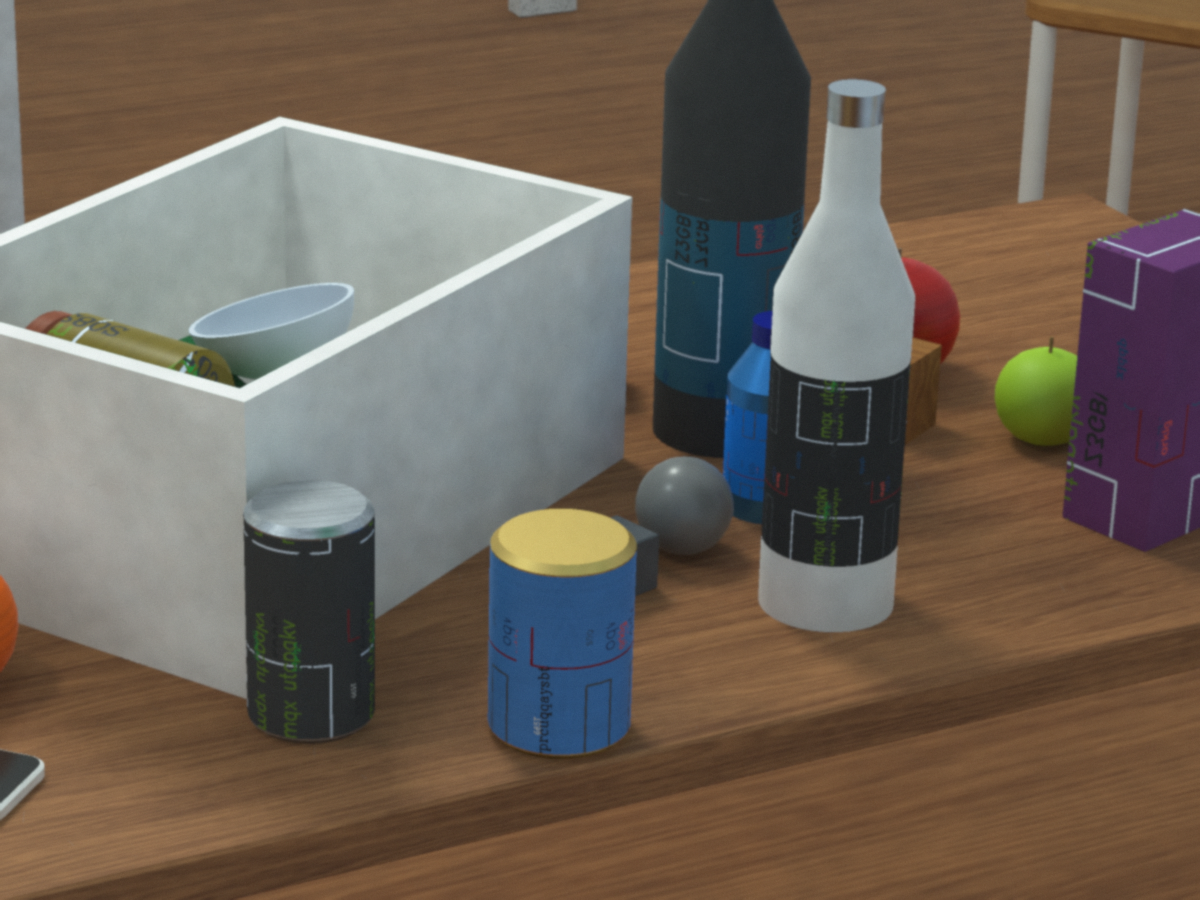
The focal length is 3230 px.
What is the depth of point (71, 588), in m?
1.74
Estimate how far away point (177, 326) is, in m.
1.99
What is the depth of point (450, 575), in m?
1.84
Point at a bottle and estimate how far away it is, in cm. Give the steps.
Location: (838, 392)
Opposite edges: (822, 631), (858, 80)
Apparent size = sqrt((858 - 822)^2 + (631 - 80)^2) = 552 px
Actual size: about 30.7 cm
Depth = focal length * actual size / apparent size = 3230 * 30.7 / 552 = 179.6 cm
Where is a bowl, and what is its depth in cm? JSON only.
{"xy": [275, 327], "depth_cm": 179.7}
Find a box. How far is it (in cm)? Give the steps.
Location: (1138, 386)
Opposite edges: (1131, 228), (1131, 545)
Apparent size = 545 - 228 = 317 px
Actual size: about 18.6 cm
Depth = focal length * actual size / apparent size = 3230 * 18.6 / 317 = 189.5 cm
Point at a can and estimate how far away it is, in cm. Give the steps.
Location: (310, 610)
Opposite edges: (309, 480), (309, 743)
Apparent size = 743 - 480 = 263 px
Actual size: about 13.4 cm
Depth = focal length * actual size / apparent size = 3230 * 13.4 / 263 = 164.6 cm
